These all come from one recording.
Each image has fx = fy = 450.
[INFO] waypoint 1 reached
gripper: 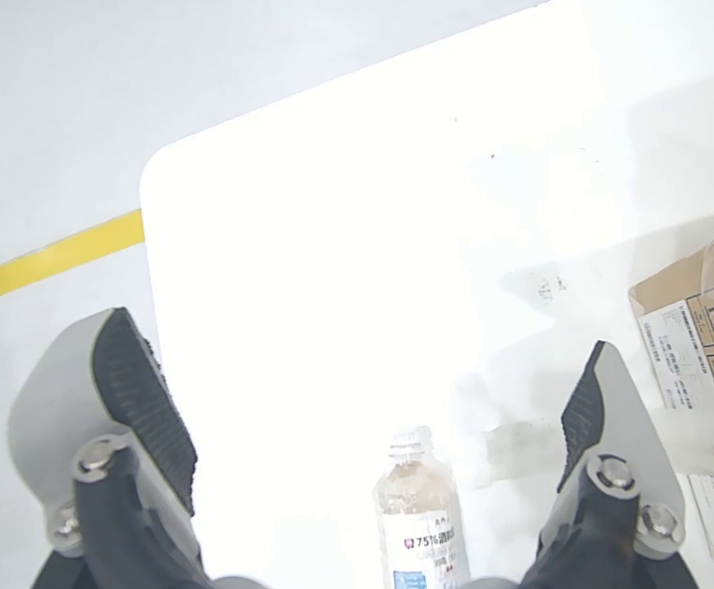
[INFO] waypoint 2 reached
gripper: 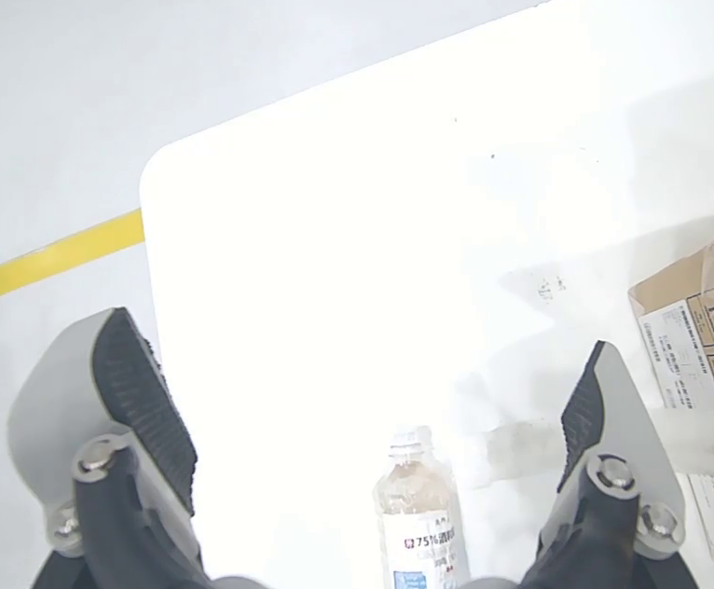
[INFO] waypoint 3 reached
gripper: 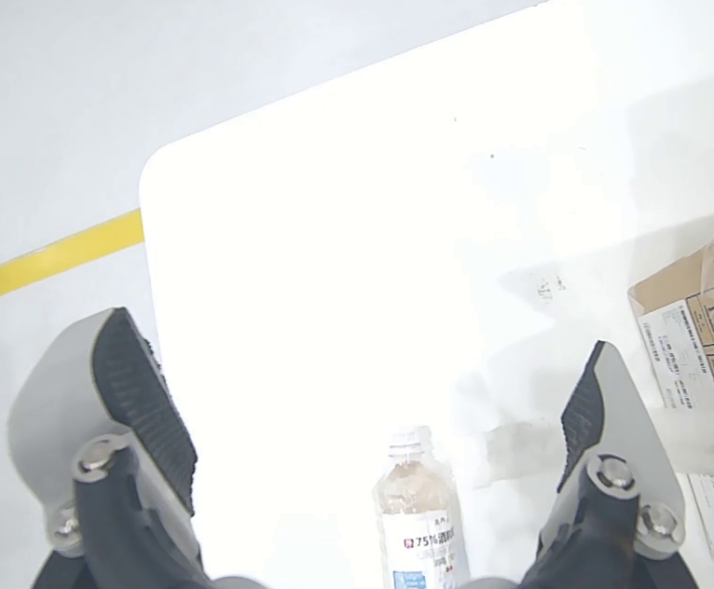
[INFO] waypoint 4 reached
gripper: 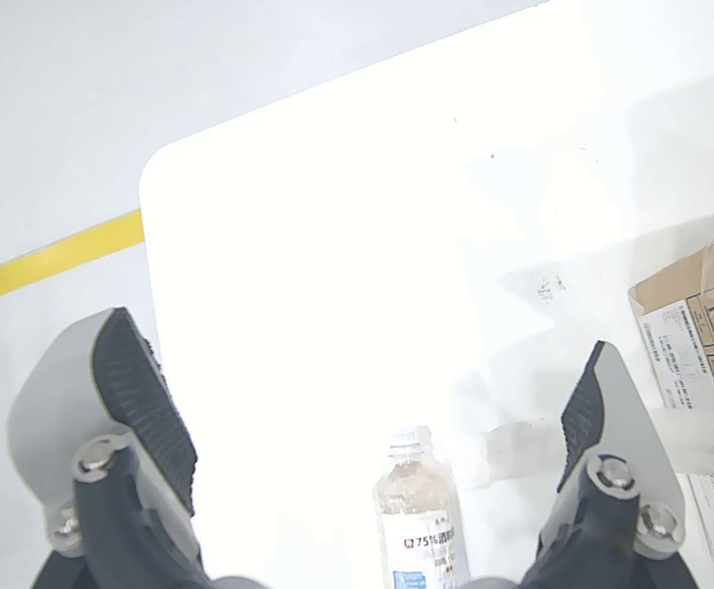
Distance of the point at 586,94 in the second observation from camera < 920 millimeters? Yes.
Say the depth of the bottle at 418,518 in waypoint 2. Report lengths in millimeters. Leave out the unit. 335
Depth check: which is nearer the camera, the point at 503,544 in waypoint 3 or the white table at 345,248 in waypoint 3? point at 503,544 in waypoint 3
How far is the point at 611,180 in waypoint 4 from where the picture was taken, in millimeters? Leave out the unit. 403
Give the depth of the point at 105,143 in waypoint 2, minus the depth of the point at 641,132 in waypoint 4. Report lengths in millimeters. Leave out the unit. 935
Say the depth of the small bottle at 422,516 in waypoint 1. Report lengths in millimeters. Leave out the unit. 336
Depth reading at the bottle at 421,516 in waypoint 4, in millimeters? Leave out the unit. 336
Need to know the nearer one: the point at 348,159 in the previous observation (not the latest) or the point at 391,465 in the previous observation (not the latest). point at 391,465 in the previous observation (not the latest)
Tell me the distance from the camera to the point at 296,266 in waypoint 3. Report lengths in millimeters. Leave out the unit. 467
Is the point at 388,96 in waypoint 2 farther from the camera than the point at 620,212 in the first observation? Yes.
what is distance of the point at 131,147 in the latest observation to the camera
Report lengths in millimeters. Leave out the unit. 1310
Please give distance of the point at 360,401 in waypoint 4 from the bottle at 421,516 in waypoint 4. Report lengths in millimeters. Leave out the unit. 125
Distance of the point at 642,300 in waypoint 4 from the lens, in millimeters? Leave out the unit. 360
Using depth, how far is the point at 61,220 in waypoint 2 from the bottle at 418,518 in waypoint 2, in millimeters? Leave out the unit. 1422
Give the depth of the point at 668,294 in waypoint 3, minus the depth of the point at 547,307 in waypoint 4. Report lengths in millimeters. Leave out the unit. -95
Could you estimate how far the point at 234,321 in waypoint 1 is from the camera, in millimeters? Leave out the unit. 474
